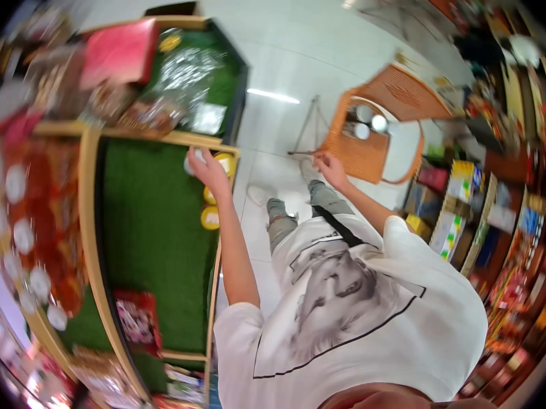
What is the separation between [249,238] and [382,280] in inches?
50.29

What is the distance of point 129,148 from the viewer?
629mm

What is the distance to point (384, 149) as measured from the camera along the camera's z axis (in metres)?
1.039

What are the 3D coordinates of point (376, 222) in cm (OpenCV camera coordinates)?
(24.8, 4.4, 45.6)

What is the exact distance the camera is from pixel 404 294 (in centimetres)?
20.5

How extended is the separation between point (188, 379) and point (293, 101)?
3240 millimetres

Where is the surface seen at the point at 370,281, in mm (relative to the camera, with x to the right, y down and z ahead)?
(140, 110, 261)

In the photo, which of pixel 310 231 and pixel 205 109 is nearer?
pixel 310 231

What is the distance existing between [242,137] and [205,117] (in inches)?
22.50

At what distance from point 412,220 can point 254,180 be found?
1299 millimetres

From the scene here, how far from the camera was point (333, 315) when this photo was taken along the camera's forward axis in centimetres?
25.6

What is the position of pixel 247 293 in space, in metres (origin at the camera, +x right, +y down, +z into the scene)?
(-0.055, 0.195, 0.429)

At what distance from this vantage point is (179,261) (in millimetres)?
819

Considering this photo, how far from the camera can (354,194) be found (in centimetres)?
52.5

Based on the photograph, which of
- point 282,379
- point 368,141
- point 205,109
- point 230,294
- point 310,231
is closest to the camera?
point 282,379

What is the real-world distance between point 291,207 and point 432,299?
1222 millimetres

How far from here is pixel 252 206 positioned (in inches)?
56.22

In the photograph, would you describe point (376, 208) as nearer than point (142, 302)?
Yes

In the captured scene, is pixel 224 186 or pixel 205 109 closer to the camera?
pixel 224 186

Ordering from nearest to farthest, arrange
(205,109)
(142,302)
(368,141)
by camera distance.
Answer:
(205,109), (142,302), (368,141)

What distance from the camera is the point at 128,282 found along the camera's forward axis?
0.756 meters

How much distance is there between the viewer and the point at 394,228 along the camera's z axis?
33.5cm

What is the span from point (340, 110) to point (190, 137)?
0.586 metres
